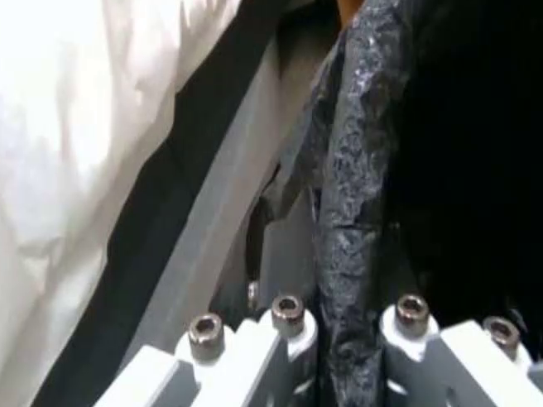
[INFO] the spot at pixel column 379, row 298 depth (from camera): 0.10 m
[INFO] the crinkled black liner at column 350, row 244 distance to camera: 0.10 m
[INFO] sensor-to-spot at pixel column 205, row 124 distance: 0.60 m
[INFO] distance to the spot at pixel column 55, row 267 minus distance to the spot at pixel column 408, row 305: 0.23 m
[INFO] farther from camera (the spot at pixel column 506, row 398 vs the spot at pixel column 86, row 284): The spot at pixel column 86, row 284
